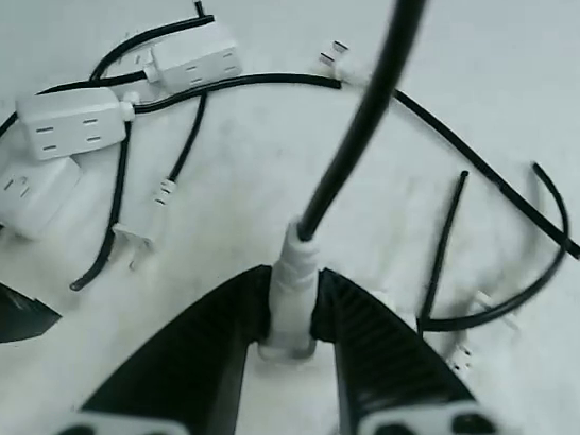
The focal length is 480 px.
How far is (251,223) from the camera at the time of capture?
248mm

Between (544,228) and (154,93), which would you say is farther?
(154,93)

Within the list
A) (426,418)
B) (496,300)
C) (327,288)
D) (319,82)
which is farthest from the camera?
(319,82)

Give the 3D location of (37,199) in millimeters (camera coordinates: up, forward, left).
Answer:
(9, 259, 132)

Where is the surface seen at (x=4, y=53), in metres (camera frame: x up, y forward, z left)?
(0.113, 0.338, 0.196)

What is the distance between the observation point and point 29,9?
35.6 centimetres

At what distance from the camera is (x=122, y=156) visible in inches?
10.89

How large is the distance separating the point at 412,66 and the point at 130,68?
17.4cm

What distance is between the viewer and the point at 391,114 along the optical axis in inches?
10.50

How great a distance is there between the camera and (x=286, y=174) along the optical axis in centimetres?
25.8

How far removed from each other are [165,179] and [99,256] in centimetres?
5.2

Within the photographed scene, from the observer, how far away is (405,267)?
22.5cm

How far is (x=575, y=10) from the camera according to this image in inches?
11.05

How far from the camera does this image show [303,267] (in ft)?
0.393

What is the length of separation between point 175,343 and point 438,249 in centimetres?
15.5

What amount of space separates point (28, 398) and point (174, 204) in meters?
0.111

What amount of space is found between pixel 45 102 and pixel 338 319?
0.670ft

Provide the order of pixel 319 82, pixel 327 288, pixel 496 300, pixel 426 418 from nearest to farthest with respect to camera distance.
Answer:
pixel 426 418 < pixel 327 288 < pixel 496 300 < pixel 319 82

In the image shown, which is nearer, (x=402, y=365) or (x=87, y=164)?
(x=402, y=365)

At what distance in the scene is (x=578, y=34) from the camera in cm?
27.2

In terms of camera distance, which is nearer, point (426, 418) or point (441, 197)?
point (426, 418)

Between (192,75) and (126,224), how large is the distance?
3.93 inches

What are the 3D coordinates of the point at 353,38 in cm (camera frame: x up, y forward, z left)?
(11.1, 29.6, -3.9)
